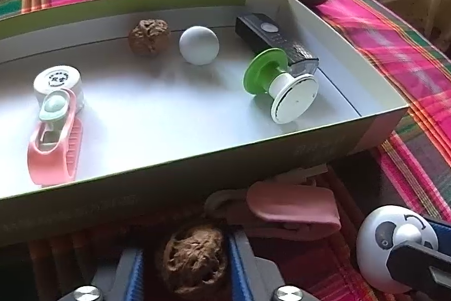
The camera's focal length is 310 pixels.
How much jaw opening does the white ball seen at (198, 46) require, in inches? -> 1.0 inches, roughly.
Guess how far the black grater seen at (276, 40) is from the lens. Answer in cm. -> Its depth is about 19.6 centimeters.
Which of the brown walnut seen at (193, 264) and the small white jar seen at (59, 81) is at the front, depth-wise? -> It looks like the brown walnut is nearer.
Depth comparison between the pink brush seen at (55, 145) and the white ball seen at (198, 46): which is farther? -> That would be the white ball.
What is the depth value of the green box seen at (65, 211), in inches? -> About 4.4 inches.
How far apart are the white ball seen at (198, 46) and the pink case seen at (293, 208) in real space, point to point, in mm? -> Best guess: 121 millimeters.
